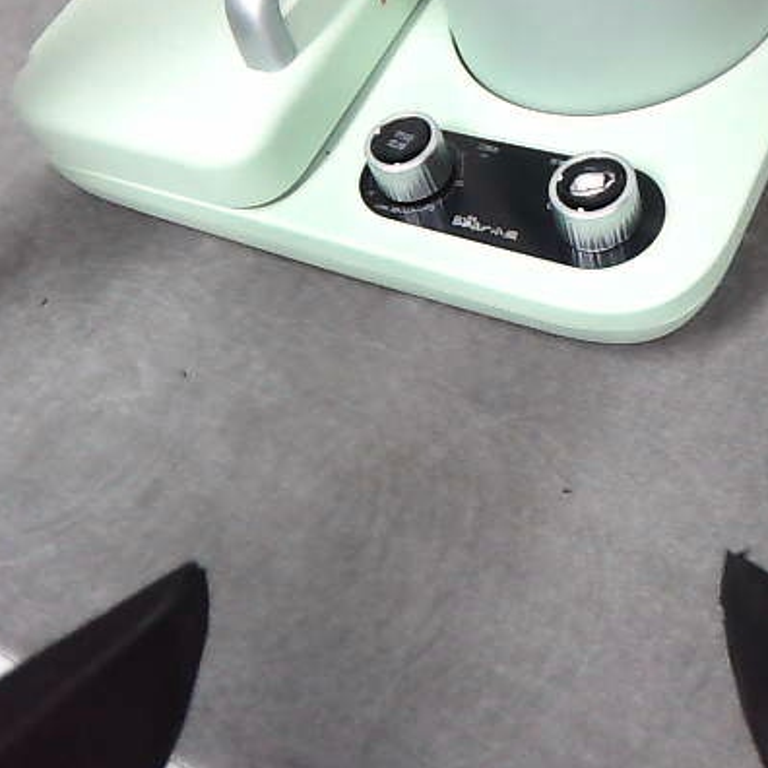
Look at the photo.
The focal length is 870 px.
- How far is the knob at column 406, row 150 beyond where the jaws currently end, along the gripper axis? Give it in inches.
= 10.3
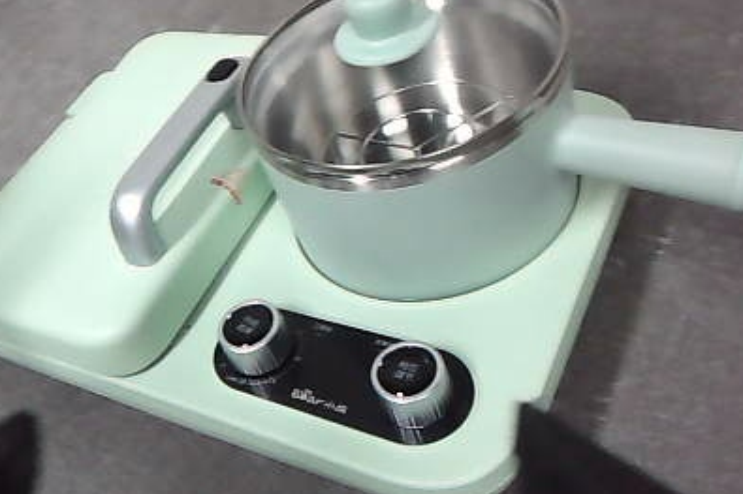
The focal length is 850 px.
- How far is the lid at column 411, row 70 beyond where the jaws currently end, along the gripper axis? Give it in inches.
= 11.7
